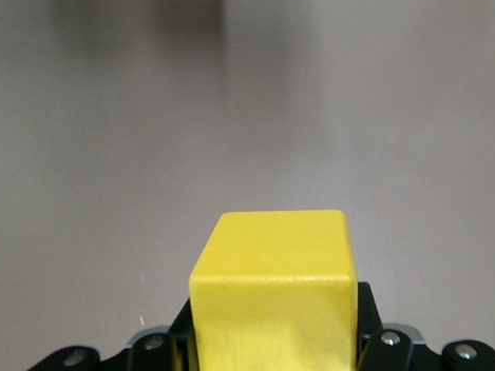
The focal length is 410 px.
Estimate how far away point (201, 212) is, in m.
0.410
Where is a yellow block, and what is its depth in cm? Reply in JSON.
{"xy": [272, 278], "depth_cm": 11.5}
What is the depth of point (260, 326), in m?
0.117
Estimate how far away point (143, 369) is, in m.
0.100
